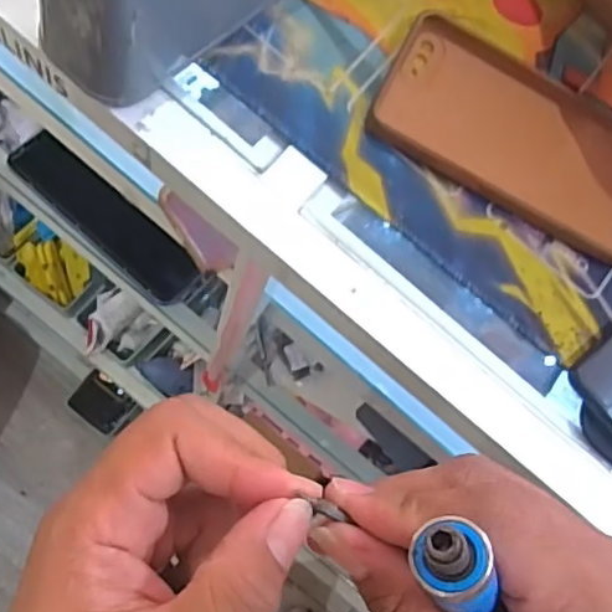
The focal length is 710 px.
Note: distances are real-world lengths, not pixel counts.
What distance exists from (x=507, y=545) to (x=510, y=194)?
244 millimetres

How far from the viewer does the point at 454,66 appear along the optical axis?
40.9 cm

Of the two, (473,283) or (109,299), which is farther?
(109,299)

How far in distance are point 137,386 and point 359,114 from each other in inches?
29.47

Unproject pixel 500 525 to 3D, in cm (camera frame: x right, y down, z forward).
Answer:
(5.3, 6.0, 18.9)

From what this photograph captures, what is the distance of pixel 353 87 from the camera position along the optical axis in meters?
0.393

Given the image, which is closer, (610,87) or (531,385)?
(531,385)

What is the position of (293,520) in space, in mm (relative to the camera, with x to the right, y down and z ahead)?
(-3, 63, 199)

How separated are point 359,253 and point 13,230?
777 millimetres

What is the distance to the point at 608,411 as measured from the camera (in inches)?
14.14

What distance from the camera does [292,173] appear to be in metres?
0.377

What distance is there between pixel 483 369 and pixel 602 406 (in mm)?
63

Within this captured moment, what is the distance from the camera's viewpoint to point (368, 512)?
0.669ft

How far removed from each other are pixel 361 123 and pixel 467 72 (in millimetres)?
69

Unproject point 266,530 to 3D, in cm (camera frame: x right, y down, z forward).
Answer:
(-1.1, 6.3, 19.2)

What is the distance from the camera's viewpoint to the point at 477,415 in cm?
35.4

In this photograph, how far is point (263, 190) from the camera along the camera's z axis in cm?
37.2

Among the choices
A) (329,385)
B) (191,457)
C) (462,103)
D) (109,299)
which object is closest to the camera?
(191,457)

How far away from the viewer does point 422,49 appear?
0.407 metres

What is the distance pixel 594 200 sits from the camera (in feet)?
1.318

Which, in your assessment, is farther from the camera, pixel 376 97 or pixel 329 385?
pixel 329 385

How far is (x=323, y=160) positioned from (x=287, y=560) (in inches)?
9.32

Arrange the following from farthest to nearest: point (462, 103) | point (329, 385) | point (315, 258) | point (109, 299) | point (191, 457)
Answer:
1. point (109, 299)
2. point (329, 385)
3. point (462, 103)
4. point (315, 258)
5. point (191, 457)
